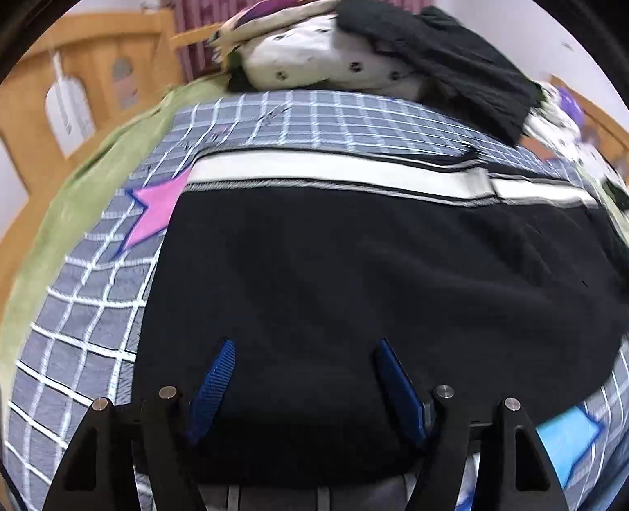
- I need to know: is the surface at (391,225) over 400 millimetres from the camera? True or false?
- False
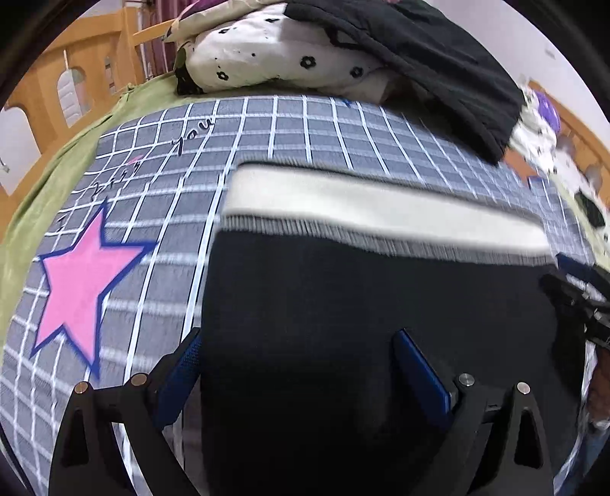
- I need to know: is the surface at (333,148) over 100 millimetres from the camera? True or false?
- True
